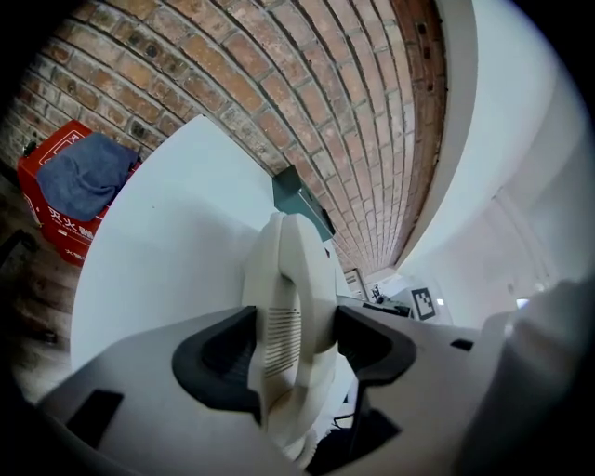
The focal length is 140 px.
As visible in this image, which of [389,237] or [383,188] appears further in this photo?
[389,237]

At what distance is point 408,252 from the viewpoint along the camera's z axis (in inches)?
57.94

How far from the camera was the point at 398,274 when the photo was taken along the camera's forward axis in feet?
8.564

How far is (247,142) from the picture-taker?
1.040 feet

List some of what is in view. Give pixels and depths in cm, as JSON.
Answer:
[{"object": "box", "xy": [299, 200], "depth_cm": 33.1}]

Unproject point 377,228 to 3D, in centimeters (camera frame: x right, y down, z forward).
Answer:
(58.6, -7.1, 94.1)

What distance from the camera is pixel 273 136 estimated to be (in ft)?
1.052

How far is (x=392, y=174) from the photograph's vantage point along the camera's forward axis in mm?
522

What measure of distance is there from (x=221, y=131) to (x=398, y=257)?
2665 mm

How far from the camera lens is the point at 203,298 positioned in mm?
120

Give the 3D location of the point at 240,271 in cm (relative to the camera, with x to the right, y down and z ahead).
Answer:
(-7.6, 4.4, 17.8)

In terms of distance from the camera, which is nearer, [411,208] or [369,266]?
[411,208]

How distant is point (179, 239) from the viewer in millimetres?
123

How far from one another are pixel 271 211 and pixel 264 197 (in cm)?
3.8

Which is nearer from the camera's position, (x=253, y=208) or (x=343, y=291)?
(x=253, y=208)

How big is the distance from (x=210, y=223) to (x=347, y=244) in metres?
1.017

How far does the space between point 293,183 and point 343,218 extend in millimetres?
475

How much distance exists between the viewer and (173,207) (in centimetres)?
12.6
